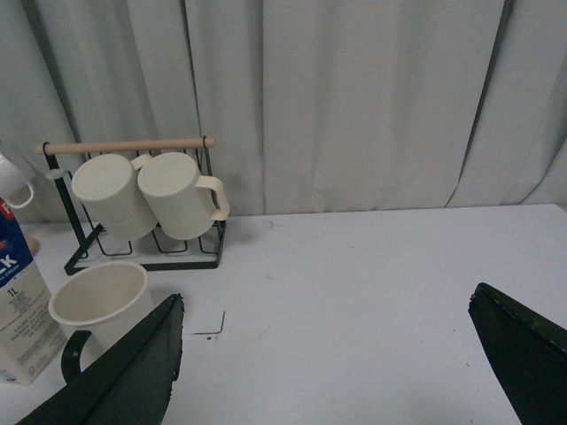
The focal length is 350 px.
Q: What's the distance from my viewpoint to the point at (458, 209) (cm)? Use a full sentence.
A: The depth of the point at (458, 209) is 66.0 cm.
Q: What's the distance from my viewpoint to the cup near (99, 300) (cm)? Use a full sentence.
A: The depth of the cup near (99, 300) is 40.0 cm.
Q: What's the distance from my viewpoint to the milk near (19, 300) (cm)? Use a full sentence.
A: The depth of the milk near (19, 300) is 34.6 cm.
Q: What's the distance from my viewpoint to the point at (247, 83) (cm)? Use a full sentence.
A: The depth of the point at (247, 83) is 49.0 cm.
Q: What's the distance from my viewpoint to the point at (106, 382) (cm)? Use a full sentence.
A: The depth of the point at (106, 382) is 6.6 cm.
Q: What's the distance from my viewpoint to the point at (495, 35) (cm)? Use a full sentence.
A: The depth of the point at (495, 35) is 46.7 cm.
